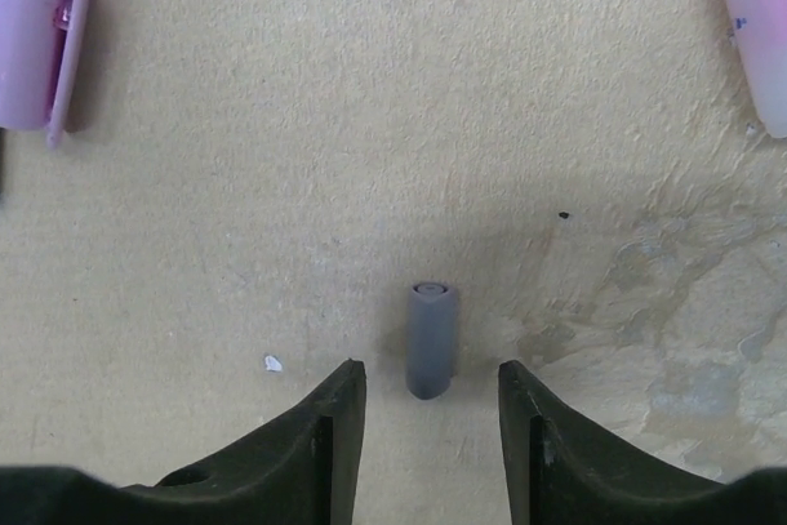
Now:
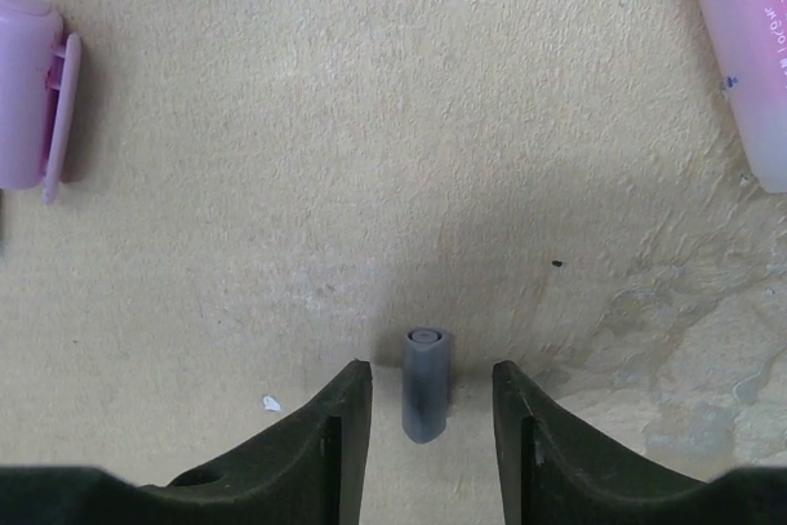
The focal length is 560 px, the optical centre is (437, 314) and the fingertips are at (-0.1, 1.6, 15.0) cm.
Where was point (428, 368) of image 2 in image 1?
[434, 321]
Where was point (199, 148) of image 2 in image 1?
[206, 97]
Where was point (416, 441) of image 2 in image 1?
[419, 398]
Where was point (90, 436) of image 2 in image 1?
[88, 399]
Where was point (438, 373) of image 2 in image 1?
[442, 328]
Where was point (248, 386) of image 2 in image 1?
[250, 345]
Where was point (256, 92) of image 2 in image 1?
[265, 38]
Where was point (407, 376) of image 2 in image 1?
[413, 329]
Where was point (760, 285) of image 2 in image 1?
[765, 238]
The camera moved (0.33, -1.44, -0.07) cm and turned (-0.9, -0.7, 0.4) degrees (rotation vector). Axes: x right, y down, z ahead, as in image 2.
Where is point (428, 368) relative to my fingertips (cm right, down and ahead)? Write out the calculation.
Same point in image 1: (434, 321)
Lens distortion: small
Corrected for the turn = (434, 321) rotated by (0.9, 0.7, -0.4) degrees = (441, 312)
Shift in y = 312 − 368 = -56 px
Pixels from centre = 312 − 314 = -2 px
Depth = (focal length × move down − pixels from centre × move ahead) ÷ shift = (560 × (-1.44) − (-2) × (-0.07)) ÷ (-56) = (-806.4 − 0.14) ÷ (-56) = -806.54 ÷ (-56) = 14.4 cm
Right of the camera = (x − centre x) × depth ÷ focal length = (428 − 437) × 14.4 ÷ 560 = -0.2 cm
Down from the camera = (y − centre y) × depth ÷ focal length = (368 − 314) × 14.4 ÷ 560 = 1.4 cm
Offset = (right, down, depth) − fingertips = (-0.2, 1.4, 14.4) − (-0.1, 1.6, 15.0) = (-0.1, -0.2, -0.6) cm
Would closing now pinch that exact spot? yes
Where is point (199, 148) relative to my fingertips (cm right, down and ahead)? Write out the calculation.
Same point in image 1: (206, 97)
Lens distortion: small
Corrected for the turn = (206, 97) rotated by (0.9, 0.7, -0.4) degrees = (211, 90)
Shift in y = 90 − 148 = -58 px
Pixels from centre = 90 − 314 = -224 px
Depth = (focal length × move down − pixels from centre × move ahead) ÷ shift = (560 × (-1.44) − (-224) × (-0.07)) ÷ (-58) = (-806.4 − 15.68) ÷ (-58) = -822.08 ÷ (-58) = 14.2 cm
Right of the camera = (x − centre x) × depth ÷ focal length = (199 − 437) × 14.2 ÷ 560 = -6.0 cm
Down from the camera = (y − centre y) × depth ÷ focal length = (148 − 314) × 14.2 ÷ 560 = -4.2 cm
Offset = (right, down, depth) − fingertips = (-6.0, -4.2, 14.2) − (-0.1, 1.6, 15.0) = (-5.9, -5.8, -0.8) cm
Would closing now pinch that exact spot? no
